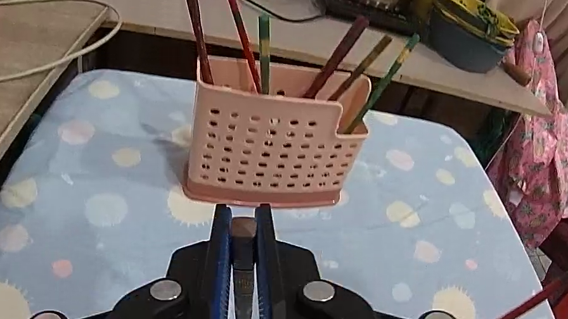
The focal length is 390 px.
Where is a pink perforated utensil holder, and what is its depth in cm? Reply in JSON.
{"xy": [278, 149], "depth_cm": 38.6}
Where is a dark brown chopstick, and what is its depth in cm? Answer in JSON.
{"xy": [359, 23], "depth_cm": 38.9}
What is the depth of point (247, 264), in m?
0.11
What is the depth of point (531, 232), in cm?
89.6
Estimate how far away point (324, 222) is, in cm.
42.4
